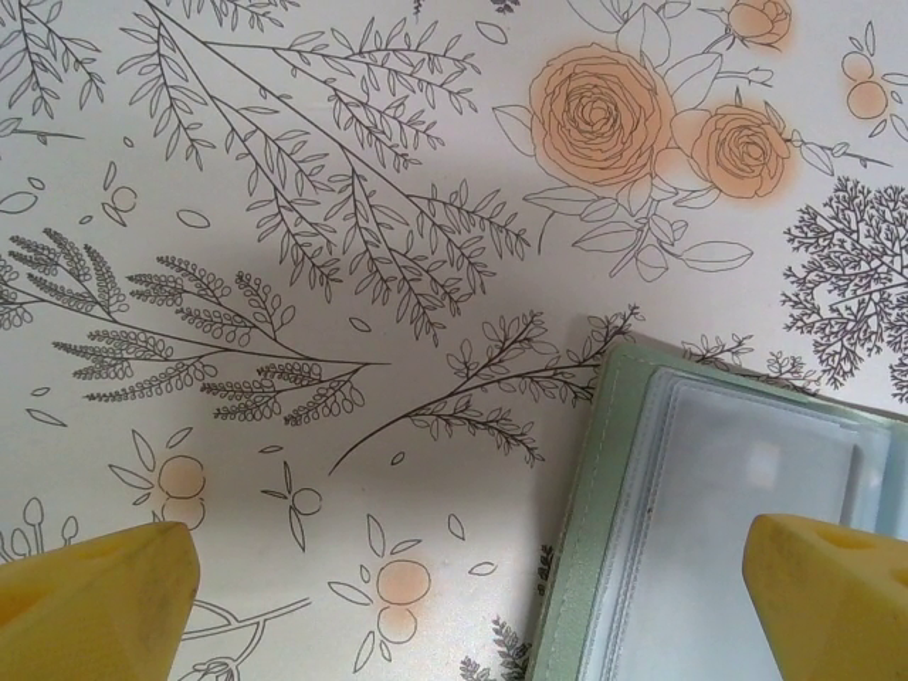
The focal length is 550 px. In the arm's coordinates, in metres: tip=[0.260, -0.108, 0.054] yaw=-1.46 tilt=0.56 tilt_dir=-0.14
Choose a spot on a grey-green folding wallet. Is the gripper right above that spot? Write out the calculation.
Grey-green folding wallet: pixel (695, 450)
Spot straight below the gripper: (442, 498)
Error right in the image ~ 0.064 m
Error up in the image ~ 0.010 m
Image right, in the arm's axes = (cos(yaw), sin(yaw)) = (cos(-1.46), sin(-1.46)) = (0.111, -0.994)
Image up, in the arm's axes = (-sin(yaw), cos(yaw)) = (0.994, 0.111)
Move = error right * image right + error up * image up = 0.064 * (0.111, -0.994) + 0.010 * (0.994, 0.111) = (0.017, -0.063) m
Target = tip + move = (0.260, -0.108) + (0.017, -0.063) = (0.277, -0.171) m
Distance to move = sqrt(0.017**2 + (-0.063)**2) = 0.065 m
Lined up (within 0.02 m)? 0.065 >= 0.02, so no
